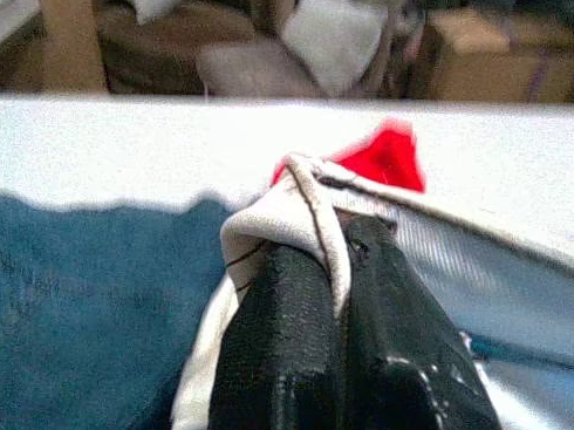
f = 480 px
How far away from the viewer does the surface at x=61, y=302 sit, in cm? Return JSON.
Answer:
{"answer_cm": 31.3}
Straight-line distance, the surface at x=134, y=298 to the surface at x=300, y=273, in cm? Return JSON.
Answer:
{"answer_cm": 27.4}
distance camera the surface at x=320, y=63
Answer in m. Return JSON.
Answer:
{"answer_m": 1.182}
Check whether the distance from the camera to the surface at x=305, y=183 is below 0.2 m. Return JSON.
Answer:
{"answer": true}
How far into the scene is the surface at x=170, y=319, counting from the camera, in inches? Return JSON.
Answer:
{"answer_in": 11.8}
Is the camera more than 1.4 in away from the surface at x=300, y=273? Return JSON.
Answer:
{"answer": true}
